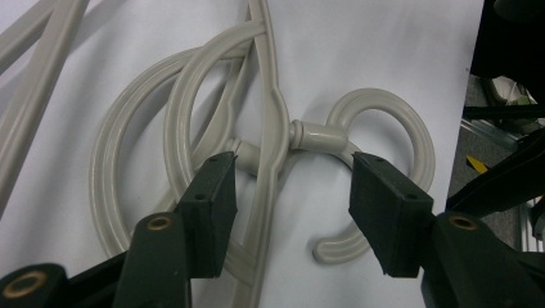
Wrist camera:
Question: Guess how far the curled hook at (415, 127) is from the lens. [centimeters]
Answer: 15.2 centimetres

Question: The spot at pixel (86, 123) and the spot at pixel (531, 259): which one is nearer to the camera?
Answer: the spot at pixel (531, 259)

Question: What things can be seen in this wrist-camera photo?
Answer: Glossy grey curved rack-like pieces on a white surface, dark gripper fingers, and some dark clutter at the right edge.

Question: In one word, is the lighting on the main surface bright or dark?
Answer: Bright

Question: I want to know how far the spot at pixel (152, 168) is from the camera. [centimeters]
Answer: 12.8 centimetres

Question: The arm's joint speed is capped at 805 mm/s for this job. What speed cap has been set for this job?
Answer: 805 mm/s

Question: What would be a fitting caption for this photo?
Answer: A dark gripper reaches toward a glossy, curling grey hook on a white surface.

